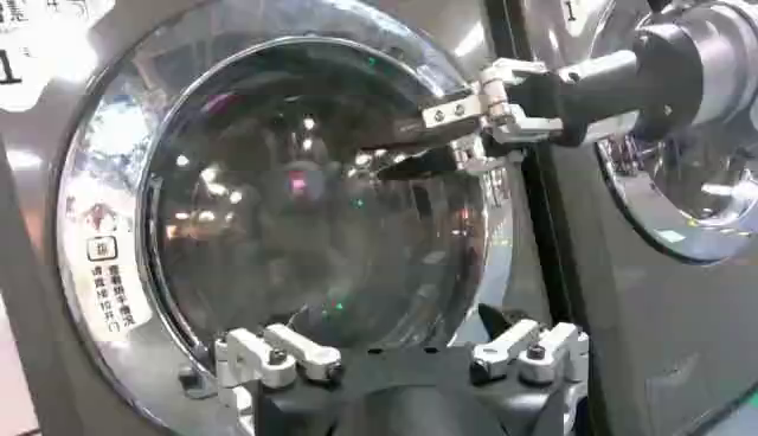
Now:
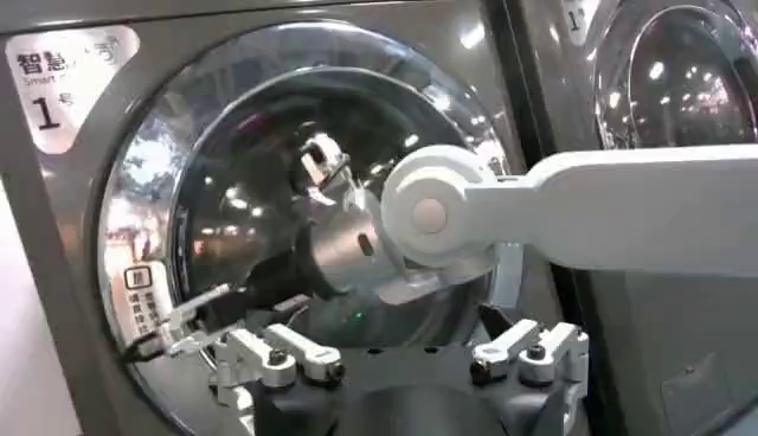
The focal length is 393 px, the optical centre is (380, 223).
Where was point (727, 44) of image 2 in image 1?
hidden
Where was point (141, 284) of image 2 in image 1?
[105, 256]
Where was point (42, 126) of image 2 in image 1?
[2, 81]
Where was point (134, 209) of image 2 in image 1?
[101, 176]
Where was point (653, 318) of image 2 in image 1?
[639, 316]
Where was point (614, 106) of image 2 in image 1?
hidden
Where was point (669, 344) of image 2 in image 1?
[655, 343]
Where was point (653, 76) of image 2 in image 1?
hidden
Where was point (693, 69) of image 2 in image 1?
hidden
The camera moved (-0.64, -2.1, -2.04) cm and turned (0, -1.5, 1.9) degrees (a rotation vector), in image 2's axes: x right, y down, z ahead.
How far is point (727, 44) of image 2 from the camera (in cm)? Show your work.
Match in image 1: hidden, so can't triangulate
Depth by eye ≈ 90.1 cm
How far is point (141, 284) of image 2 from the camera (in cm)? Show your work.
Match in image 1: (105, 256)
Lens distortion: small
Corrected for the turn = (105, 256) rotated by (0, 1.5, -1.9) degrees = (121, 264)
Disparity in x = 121 - 141 = -20 px
Pixels from centre = 121 - 380 = -259 px
Depth = (focal length * move right - pixels from centre * move ahead) / disparity = (393 * (-0.64) - (-259) * (-2.04)) / (-20) = (-251.52 - 528.36) / (-20) = -779.88 / (-20) = 39.0 cm
